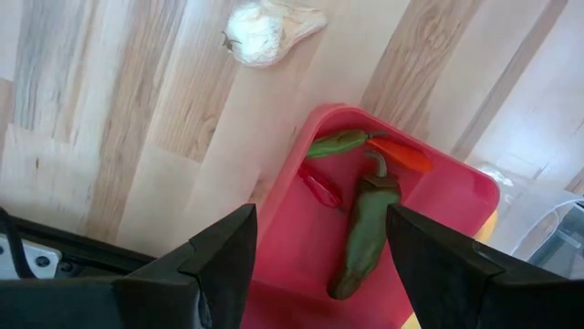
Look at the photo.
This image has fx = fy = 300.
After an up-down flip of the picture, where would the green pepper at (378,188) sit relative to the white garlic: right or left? Right.
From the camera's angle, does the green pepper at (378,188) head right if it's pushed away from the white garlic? Yes.
